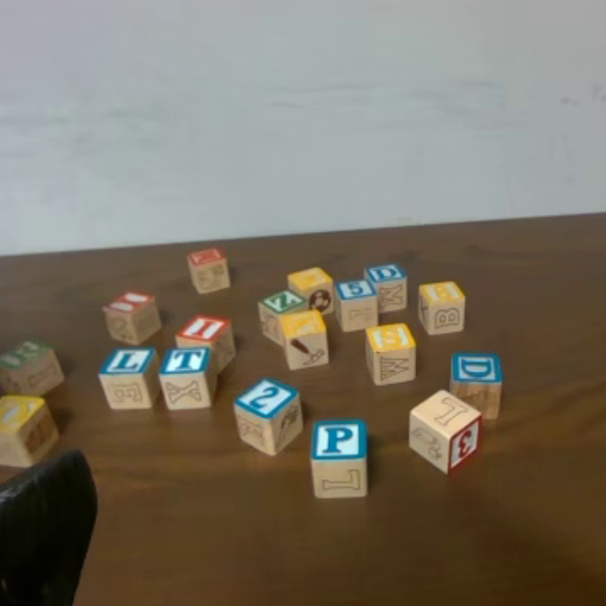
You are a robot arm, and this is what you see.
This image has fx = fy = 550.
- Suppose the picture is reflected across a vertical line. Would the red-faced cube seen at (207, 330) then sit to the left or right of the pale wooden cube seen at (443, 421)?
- right
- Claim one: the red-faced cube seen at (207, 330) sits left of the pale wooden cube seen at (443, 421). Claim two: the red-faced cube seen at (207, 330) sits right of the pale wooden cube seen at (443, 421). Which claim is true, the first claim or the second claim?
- the first claim
